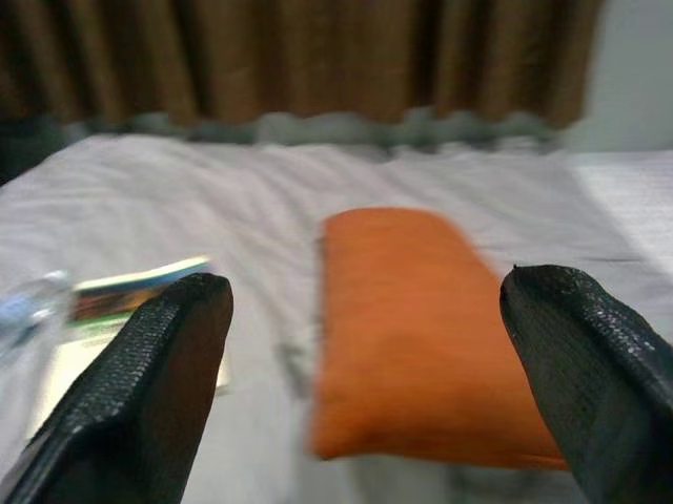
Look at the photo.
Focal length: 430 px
Question: Estimate how far from the lens the spot at pixel (296, 423) is.
(A) 107.2 cm
(B) 66.8 cm
(C) 41.6 cm
Answer: (C)

Question: how far away is the spot at pixel (156, 34) from the camera in this shot
(A) 55.2 cm
(B) 32.8 cm
(C) 19.5 cm
(D) 92.9 cm
Answer: (D)

Question: Camera-to-spot at pixel (525, 98) range?
(A) 204.2 cm
(B) 101.3 cm
(C) 830.4 cm
(D) 411.8 cm
Answer: (B)

